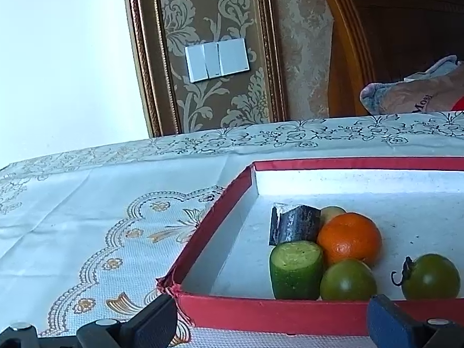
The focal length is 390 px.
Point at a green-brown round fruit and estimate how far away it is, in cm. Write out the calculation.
Location: (348, 280)
Edge pixels: (322, 280), (374, 280)
Size in the image = 374 − 322 = 52 px
Actual size ≈ 3.0 cm
Depth = focal length × actual size ÷ size in the image = 390 × 3.0 ÷ 52 = 22.5 cm
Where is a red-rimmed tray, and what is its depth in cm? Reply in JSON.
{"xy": [429, 205], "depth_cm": 32.6}
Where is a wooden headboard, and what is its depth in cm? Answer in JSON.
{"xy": [394, 27], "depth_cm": 126.8}
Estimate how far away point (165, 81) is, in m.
0.854
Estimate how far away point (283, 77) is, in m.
1.144
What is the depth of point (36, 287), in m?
0.281
